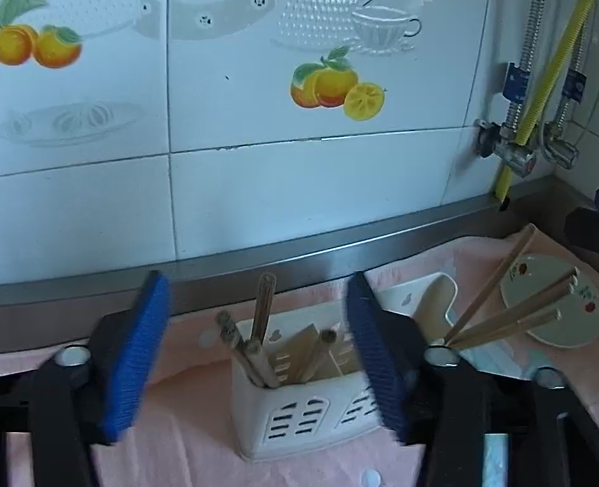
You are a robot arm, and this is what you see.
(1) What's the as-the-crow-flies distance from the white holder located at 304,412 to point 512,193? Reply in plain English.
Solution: Estimated: 45.7 cm.
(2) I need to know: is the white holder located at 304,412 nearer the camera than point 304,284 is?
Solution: yes
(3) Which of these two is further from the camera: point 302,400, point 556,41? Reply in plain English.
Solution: I'd go with point 556,41.
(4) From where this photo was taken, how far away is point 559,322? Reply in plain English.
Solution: The depth is 46.6 cm.
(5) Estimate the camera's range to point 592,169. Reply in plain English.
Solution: Roughly 53.9 cm.
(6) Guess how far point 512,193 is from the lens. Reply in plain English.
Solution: Estimated at 53.4 cm.
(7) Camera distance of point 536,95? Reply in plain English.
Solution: 42.7 cm or so.
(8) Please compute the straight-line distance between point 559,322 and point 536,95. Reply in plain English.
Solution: I get 31.3 cm.
